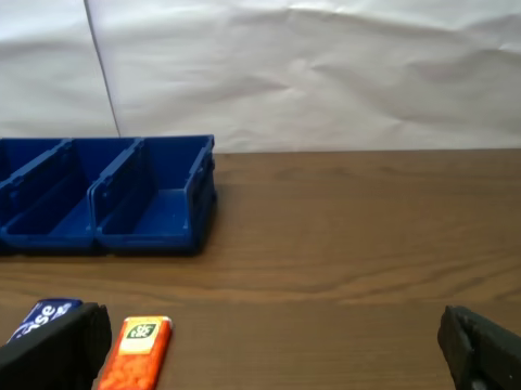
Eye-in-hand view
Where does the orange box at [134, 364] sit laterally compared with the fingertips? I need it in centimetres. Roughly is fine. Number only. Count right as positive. -10
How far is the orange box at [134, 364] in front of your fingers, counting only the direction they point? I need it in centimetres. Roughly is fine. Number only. 9
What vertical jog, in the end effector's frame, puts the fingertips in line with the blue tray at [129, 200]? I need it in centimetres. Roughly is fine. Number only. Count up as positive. -12
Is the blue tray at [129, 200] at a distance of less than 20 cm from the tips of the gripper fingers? No
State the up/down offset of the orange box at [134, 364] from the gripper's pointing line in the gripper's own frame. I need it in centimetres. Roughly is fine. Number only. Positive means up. -15
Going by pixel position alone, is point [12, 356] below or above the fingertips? Below
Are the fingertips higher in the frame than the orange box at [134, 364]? Yes
